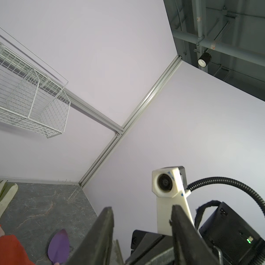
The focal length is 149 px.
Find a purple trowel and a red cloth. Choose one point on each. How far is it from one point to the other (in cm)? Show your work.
Purple trowel: pixel (59, 245), depth: about 49.3 cm
Red cloth: pixel (5, 250), depth: about 37.4 cm
Offset in the image plane: about 10.4 cm
Depth offset = 49.3 - 37.4 = 11.9 cm
Straight-line distance = sqrt(offset in the image plane^2 + depth offset^2) = sqrt(10.4^2 + 11.9^2) = 15.8 cm
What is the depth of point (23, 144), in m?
0.576
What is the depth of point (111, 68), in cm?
64.6
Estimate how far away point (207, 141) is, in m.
0.733
